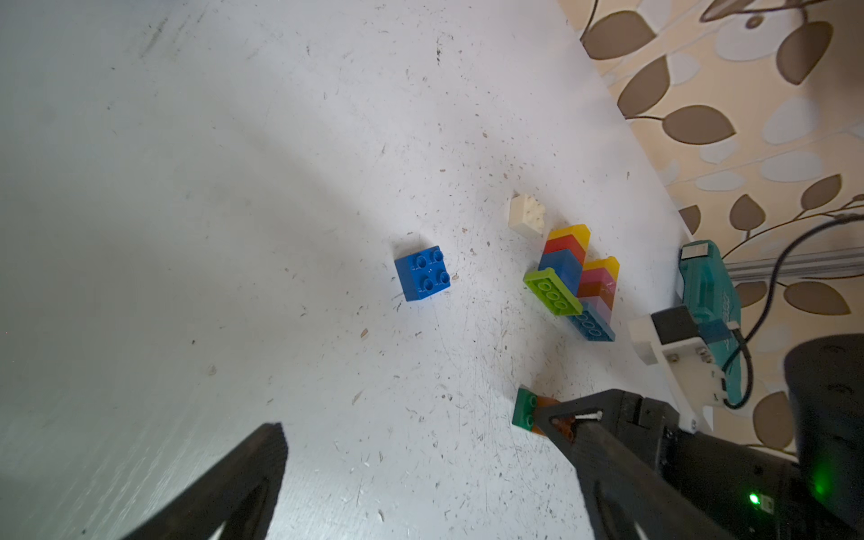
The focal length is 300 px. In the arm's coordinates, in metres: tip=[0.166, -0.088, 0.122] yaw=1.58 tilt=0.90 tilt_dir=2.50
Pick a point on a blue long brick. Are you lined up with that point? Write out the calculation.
Blue long brick: pixel (591, 326)
Going straight down, the gripper lands at: (316, 390)
Offset right in the picture ≈ 0.300 m
Offset up in the picture ≈ 0.039 m
Picture right, in the arm's axes = (cos(yaw), sin(yaw)) = (cos(1.58), sin(1.58)) = (-0.009, 1.000)
Picture up, in the arm's axes = (-sin(yaw), cos(yaw)) = (-1.000, -0.009)
Move = offset right * picture right + offset up * picture up = 0.300 * (-0.009, 1.000) + 0.039 * (-1.000, -0.009) = (-0.042, 0.300) m
New position = tip + move = (0.166, -0.088) + (-0.042, 0.300) = (0.124, 0.212) m
Length of the move = sqrt((-0.042)^2 + 0.300^2) = 0.303 m
Lined up (within 0.02 m)? 0.303 >= 0.02, so no
